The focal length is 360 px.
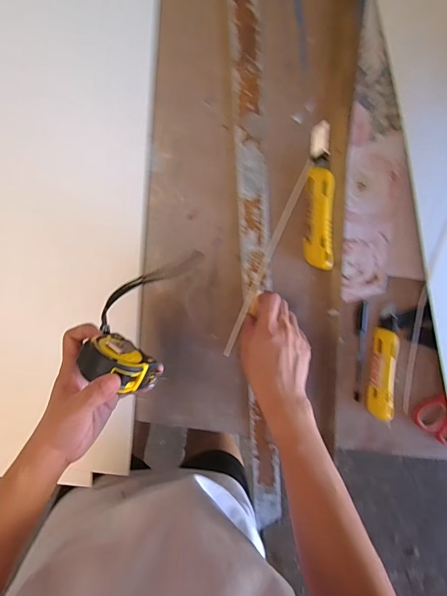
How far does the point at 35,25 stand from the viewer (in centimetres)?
58.9

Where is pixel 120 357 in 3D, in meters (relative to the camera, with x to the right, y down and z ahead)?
(-0.101, 0.058, 0.352)

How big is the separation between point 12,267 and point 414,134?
0.888 metres

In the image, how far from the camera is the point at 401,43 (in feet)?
1.387

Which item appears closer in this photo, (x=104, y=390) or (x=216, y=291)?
(x=104, y=390)

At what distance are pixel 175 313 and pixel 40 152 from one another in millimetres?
554

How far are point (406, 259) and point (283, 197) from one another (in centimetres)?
18.2

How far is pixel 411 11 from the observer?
1.359 feet

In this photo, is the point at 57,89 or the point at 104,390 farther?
the point at 57,89

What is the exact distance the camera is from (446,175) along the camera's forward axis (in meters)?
0.440

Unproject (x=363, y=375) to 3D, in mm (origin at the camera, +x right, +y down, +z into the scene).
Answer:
(199, 110, 511)

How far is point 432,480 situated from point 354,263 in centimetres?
129.8

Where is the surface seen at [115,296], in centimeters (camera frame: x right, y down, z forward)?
(-12.3, -0.2, 40.7)

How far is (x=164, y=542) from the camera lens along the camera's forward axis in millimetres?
321

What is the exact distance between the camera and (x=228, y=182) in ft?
1.579

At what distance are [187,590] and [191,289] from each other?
0.338 m

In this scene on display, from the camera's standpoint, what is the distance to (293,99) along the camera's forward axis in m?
0.465

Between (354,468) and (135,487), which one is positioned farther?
(354,468)

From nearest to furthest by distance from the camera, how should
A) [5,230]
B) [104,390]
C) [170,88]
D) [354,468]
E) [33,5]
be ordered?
[104,390], [170,88], [33,5], [5,230], [354,468]

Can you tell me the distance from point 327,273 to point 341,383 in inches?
6.50

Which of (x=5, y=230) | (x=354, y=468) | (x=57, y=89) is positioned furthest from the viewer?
(x=354, y=468)

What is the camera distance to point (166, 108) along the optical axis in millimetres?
466

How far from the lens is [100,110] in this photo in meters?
0.762
